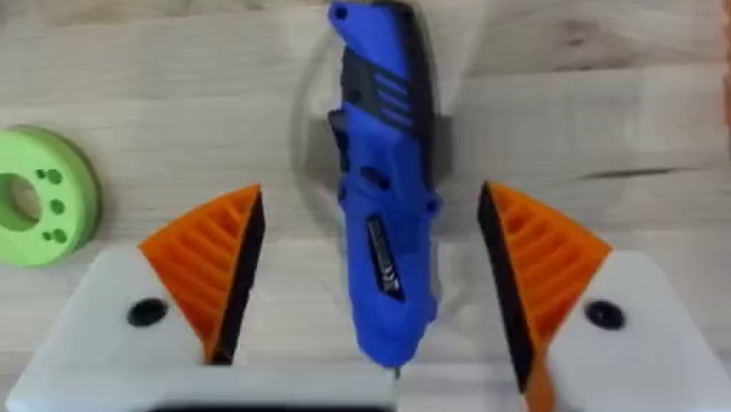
Question: What's the range from the camera to the blue screwdriver at (382, 201), in inches? Round it.
Answer: 11 in

Question: Could you estimate how far the spot at pixel (710, 305) is from the camera, in inches? Round it.
Answer: 12 in

Question: What is the distance between the camera and the spot at pixel (642, 206), in inches? Round it.
Answer: 12 in

Question: How far are the spot at pixel (81, 177) and the blue screwdriver at (382, 201) from each other, in inches? Round it.
Answer: 7 in

Question: does the spot at pixel (384, 356) exceed 20 in in distance from the camera
True or false?
Answer: false

